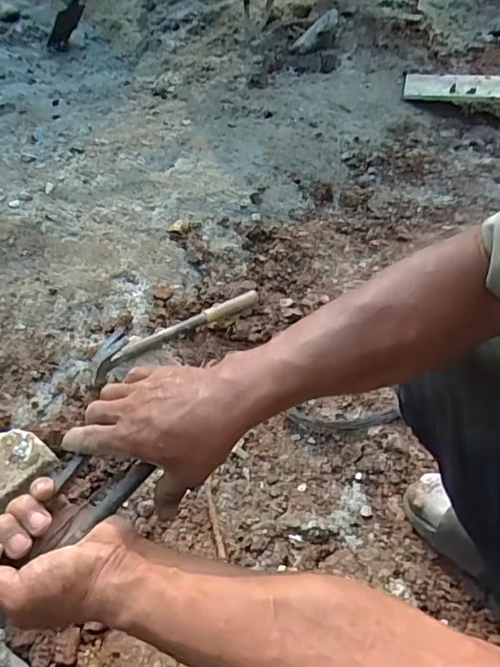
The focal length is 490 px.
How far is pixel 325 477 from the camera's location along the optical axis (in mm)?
717

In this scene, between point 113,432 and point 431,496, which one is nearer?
point 113,432

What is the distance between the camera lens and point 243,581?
32.0 centimetres

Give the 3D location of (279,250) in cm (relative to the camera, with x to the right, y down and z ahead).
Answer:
(6.1, -17.8, 104.6)

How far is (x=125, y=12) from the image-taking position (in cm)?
208.8

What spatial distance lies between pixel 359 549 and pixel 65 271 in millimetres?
701

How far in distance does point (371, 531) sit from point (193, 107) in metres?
1.159

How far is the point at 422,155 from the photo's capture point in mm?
1304

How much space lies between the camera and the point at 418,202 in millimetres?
1184

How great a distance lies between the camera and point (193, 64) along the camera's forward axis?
1.647 m

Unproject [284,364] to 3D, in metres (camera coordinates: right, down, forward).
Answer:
(0.023, 0.021, 0.340)

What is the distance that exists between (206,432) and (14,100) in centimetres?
169.8

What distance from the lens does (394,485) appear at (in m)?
0.717

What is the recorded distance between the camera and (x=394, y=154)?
1296mm

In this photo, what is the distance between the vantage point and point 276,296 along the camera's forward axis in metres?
0.979

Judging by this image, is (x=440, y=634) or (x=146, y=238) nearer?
(x=440, y=634)

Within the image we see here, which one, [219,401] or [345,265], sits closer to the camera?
[219,401]

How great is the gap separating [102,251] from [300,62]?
1.066 metres

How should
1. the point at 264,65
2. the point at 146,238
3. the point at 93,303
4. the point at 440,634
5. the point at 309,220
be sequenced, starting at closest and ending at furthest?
the point at 440,634 < the point at 93,303 < the point at 146,238 < the point at 309,220 < the point at 264,65

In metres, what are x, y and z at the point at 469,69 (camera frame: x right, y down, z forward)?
(0.792, -0.956, 1.791)

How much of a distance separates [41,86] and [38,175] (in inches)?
33.38

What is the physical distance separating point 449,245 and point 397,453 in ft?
1.508

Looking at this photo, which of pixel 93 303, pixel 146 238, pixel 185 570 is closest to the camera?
pixel 185 570
